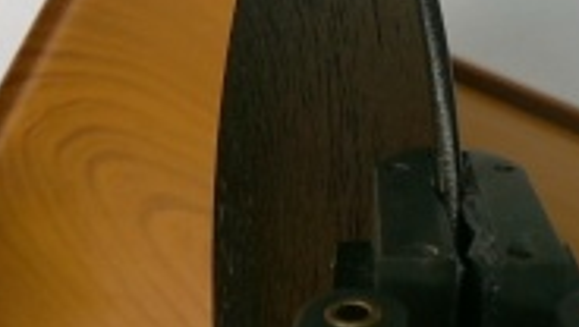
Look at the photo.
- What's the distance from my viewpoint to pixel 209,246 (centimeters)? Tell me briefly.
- The range from the camera to pixel 209,246 is 31.7 cm.
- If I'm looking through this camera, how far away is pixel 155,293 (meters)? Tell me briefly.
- The distance from the camera to pixel 155,293 is 0.328 m.
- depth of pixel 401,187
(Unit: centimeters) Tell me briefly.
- Relative to the camera, pixel 401,187 sits at a depth of 9.4 cm.
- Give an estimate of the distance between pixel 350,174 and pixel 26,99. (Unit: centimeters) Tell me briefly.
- Measured point to point, pixel 350,174 and pixel 26,99 are 30.0 cm apart.
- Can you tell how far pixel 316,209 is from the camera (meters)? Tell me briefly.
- Looking through the camera, pixel 316,209 is about 0.177 m away.
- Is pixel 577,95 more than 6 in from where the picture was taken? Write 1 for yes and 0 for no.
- 1
